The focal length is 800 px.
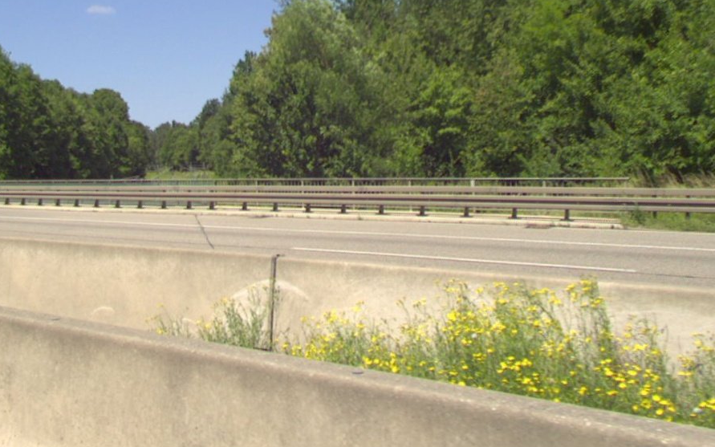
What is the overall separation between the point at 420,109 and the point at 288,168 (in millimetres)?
8109

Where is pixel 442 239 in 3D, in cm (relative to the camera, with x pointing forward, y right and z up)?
(1683, 167, -30)

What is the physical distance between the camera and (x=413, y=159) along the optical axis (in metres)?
32.3

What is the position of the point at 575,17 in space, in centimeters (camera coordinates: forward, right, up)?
(3542, 911, 856)

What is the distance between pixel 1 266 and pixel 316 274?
513 cm

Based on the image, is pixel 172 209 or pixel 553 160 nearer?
pixel 172 209

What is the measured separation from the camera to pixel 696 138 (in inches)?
1102

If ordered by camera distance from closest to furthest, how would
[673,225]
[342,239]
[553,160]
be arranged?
[342,239]
[673,225]
[553,160]

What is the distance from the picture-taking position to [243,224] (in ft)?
74.6

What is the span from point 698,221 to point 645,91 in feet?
37.2

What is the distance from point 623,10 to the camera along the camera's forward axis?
3375 centimetres

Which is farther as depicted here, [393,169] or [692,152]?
[393,169]

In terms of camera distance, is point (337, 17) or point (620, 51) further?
point (337, 17)

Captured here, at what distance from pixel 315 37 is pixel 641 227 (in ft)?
60.0

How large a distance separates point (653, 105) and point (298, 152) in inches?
503

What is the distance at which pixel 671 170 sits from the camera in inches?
1133

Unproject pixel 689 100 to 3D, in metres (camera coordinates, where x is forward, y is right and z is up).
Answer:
(28.22, 10.74, 3.99)

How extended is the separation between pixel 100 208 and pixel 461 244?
21.0m

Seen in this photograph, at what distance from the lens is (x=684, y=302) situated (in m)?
8.73

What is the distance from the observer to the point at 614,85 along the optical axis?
32.3m

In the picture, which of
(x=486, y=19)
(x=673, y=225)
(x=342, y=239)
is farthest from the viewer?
(x=486, y=19)

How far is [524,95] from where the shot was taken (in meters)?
35.8

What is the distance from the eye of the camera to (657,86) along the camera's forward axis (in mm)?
31742
